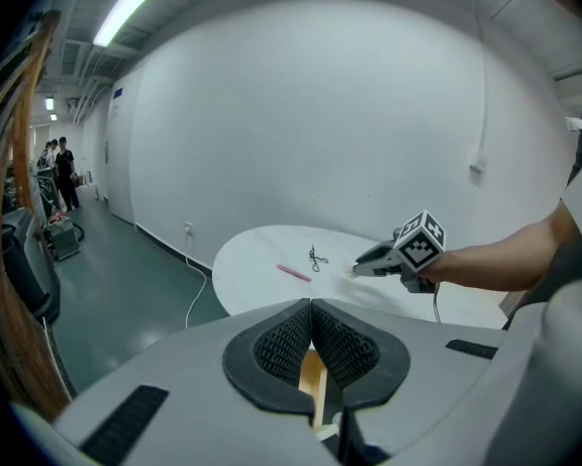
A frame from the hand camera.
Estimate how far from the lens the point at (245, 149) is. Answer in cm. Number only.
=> 80.0
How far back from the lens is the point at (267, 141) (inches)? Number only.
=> 29.3
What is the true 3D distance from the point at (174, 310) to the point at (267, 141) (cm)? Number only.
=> 129.6
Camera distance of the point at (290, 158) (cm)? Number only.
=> 74.1
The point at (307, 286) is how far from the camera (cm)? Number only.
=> 39.7
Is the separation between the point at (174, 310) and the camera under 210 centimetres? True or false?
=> True.
